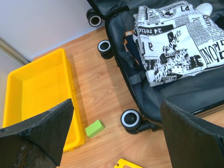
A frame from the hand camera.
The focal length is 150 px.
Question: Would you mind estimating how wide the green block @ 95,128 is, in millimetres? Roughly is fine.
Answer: about 33mm

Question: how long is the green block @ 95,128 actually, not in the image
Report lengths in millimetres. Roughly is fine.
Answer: about 53mm

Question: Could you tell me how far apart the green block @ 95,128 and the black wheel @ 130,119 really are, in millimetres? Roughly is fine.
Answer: about 111mm

